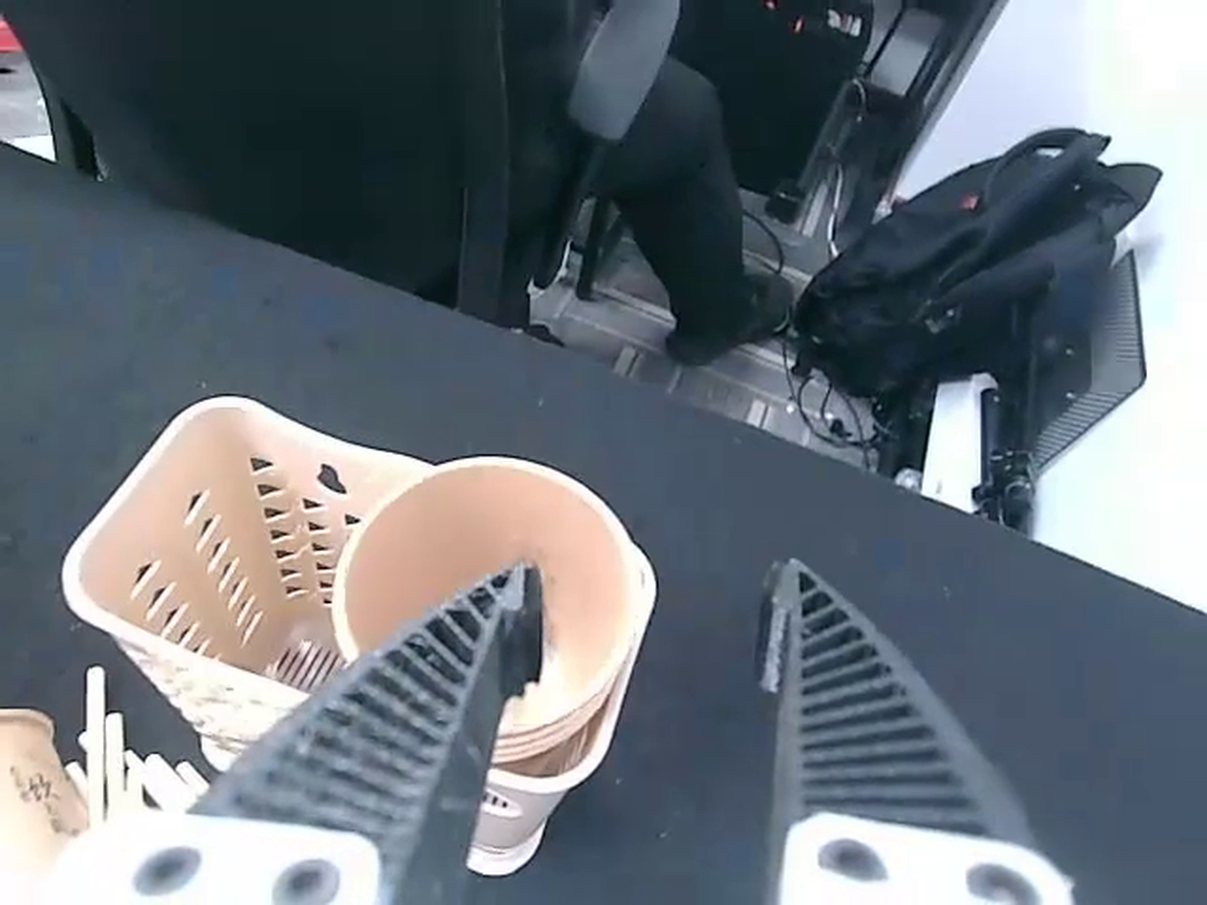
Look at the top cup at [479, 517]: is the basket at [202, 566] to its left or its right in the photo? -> left
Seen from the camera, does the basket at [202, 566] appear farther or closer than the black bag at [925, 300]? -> closer
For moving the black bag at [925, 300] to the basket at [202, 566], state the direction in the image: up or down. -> down
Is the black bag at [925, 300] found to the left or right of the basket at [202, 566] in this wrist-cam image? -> right
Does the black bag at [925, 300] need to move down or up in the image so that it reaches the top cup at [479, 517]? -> down
